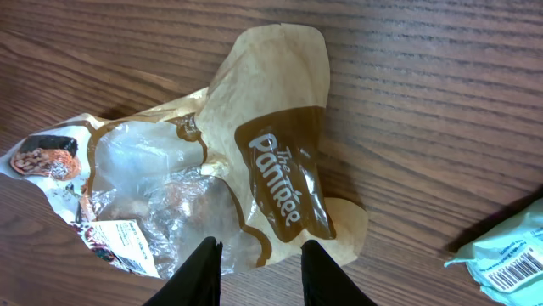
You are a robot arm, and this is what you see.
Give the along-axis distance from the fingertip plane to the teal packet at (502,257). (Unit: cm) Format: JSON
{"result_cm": 4.1}
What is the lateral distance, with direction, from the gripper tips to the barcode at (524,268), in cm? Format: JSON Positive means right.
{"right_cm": 13.7}
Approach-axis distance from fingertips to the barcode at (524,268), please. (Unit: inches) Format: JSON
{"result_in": 1.5}
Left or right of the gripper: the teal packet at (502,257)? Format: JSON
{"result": "right"}
